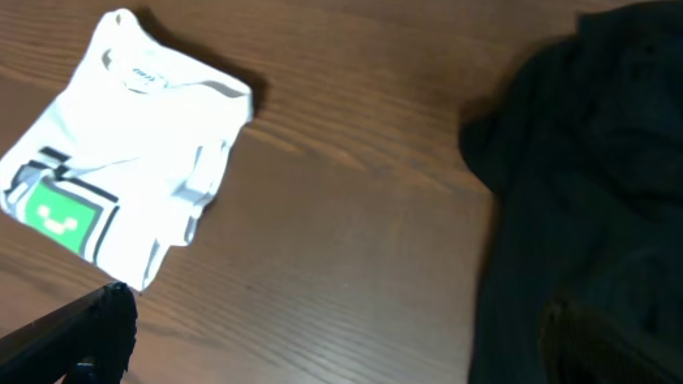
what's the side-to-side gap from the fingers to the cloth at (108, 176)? Left 19.6 cm.
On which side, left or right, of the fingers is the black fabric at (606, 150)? Right.
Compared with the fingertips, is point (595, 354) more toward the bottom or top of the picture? Bottom.
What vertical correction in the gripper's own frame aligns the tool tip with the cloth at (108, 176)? Down 10.8 cm.
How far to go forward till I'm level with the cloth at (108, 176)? 25.6 cm.
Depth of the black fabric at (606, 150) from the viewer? 33.9 cm.
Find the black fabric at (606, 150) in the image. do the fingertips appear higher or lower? Lower.
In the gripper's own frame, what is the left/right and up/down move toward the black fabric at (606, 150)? Right 22.3 cm, down 7.3 cm.
